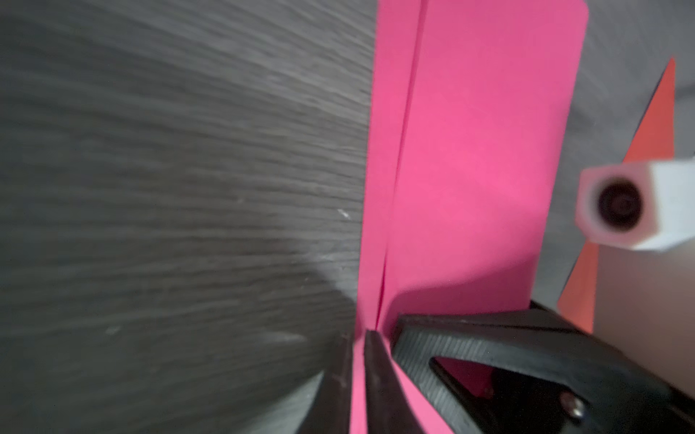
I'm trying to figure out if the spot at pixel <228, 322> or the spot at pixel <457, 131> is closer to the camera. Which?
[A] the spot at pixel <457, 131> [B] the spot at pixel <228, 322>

[B]

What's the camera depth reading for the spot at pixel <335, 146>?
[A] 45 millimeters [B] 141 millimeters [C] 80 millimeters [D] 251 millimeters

[C]

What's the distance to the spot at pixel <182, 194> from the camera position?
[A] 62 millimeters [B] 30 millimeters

[A]

